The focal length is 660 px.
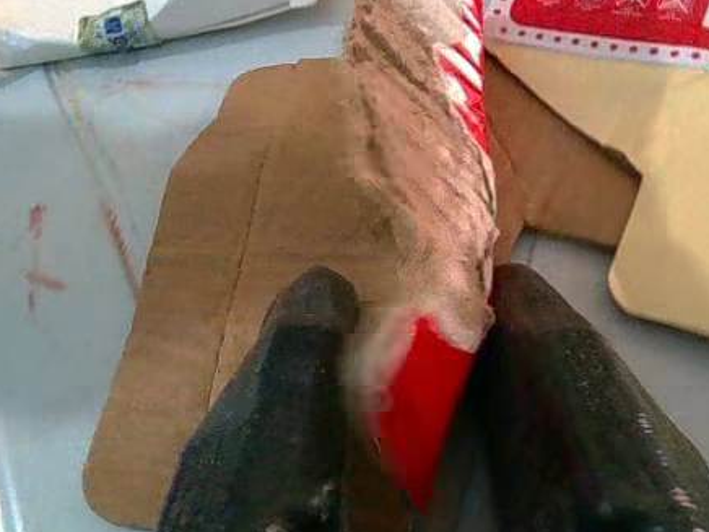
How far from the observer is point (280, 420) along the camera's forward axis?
0.063 m

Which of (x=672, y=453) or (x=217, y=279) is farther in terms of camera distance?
(x=217, y=279)

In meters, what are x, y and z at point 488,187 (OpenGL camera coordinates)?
(0.019, 0.011, -0.092)

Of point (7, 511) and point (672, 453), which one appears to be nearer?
point (672, 453)

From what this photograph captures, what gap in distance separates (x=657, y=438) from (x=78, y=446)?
0.086 metres

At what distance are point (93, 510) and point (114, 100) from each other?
101 mm

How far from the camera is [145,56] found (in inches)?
6.69

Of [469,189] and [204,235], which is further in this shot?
[204,235]

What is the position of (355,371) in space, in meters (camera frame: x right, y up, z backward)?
(0.000, -0.011, -0.070)

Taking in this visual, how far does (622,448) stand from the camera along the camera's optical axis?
0.061 m

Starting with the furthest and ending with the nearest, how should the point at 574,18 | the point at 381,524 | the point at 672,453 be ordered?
the point at 574,18
the point at 381,524
the point at 672,453

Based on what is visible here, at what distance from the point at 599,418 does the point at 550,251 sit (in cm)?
5.0

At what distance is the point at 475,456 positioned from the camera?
0.087 meters

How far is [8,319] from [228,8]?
88 mm

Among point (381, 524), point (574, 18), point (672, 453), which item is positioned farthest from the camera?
point (574, 18)

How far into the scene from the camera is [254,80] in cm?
14.7

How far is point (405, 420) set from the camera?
7.4 cm

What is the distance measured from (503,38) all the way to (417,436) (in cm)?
7.8

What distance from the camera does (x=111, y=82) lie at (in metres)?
0.166

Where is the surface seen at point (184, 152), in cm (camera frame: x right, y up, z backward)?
(-3.8, 2.6, -14.8)

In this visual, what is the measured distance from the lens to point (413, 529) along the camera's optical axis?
0.084 meters

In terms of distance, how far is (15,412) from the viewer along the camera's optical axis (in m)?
0.115
